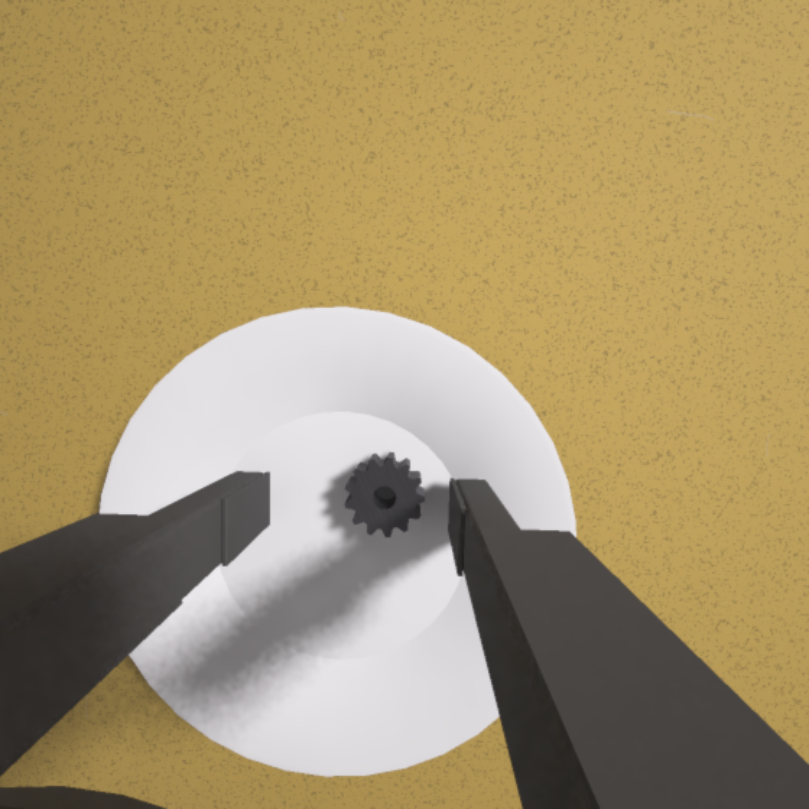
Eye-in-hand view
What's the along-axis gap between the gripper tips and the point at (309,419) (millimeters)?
Roughly 5 mm
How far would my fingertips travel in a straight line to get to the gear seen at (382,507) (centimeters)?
Roughly 1.2 cm
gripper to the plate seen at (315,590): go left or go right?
Left
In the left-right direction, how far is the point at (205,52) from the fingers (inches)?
2.5 in to the left
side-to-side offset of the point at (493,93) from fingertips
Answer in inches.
2.2 in to the right
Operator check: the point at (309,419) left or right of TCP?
Left
